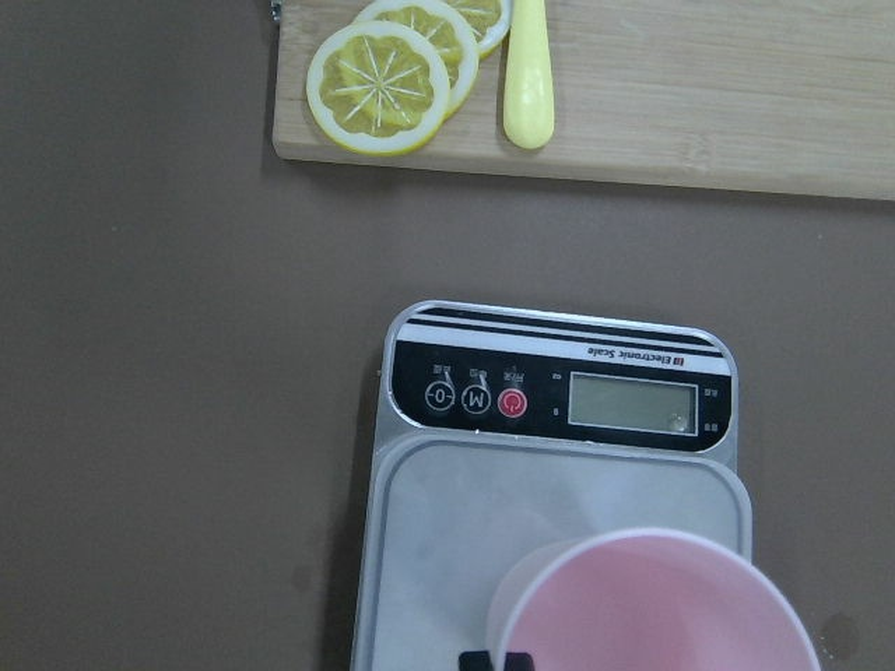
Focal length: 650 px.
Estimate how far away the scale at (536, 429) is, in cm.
24.4
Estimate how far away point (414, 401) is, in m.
0.26
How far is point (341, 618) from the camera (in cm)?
25.9
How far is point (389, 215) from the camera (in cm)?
28.8
